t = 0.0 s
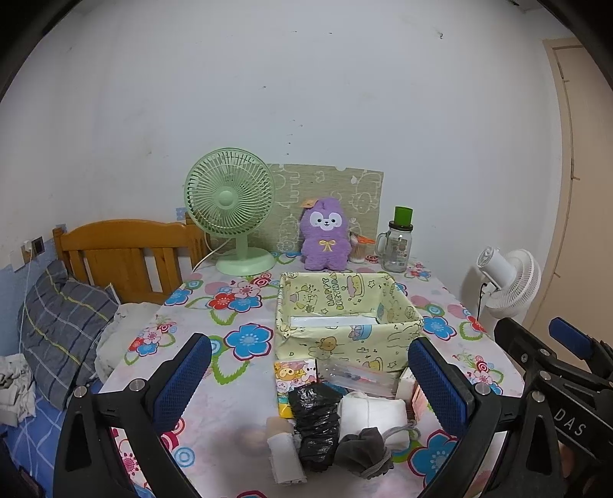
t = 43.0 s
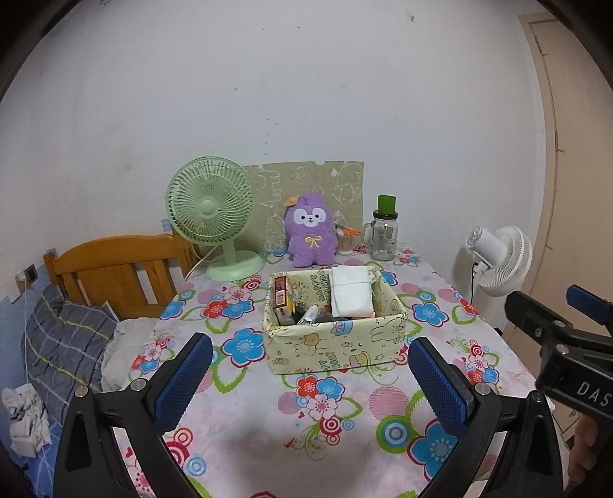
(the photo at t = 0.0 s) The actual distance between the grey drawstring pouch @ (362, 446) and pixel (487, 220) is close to 95.2 cm.
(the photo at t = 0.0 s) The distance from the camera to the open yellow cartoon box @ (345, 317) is 43.1 cm.
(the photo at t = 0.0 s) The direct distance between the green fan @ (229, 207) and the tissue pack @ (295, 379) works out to 38.6 cm.
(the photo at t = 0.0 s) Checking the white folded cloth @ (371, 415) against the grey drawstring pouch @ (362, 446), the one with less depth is the grey drawstring pouch.
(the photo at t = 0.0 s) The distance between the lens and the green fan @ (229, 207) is 48.7 cm.
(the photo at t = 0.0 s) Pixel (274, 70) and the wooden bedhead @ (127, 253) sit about 83.8 cm from each other.
